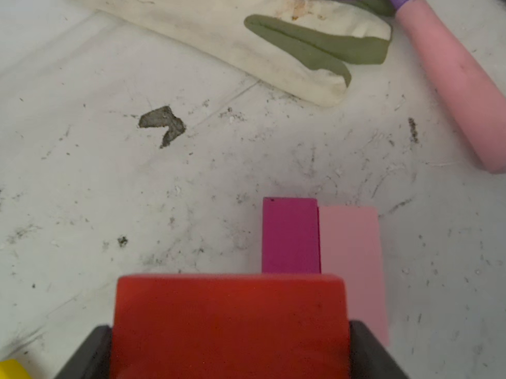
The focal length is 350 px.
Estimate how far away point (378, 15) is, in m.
0.23
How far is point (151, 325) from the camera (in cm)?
8.8
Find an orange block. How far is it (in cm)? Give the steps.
Position in the image: (229, 344)
Endpoints: (112, 342), (348, 345)
Span in pixels = sqrt((348 - 112)^2 + (345 - 342)^2) = 236 px
True span: about 5.8 cm
Distance from the camera = focal length * true span / span in pixels = 350 * 5.8 / 236 = 8.6 cm
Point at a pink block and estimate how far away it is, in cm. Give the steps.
Position in the image: (291, 247)
Endpoints: (262, 235), (318, 235)
Span in pixels = 318 - 262 = 56 px
True span: about 2.8 cm
Distance from the camera = focal length * true span / span in pixels = 350 * 2.8 / 56 = 17.5 cm
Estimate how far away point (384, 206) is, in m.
0.19
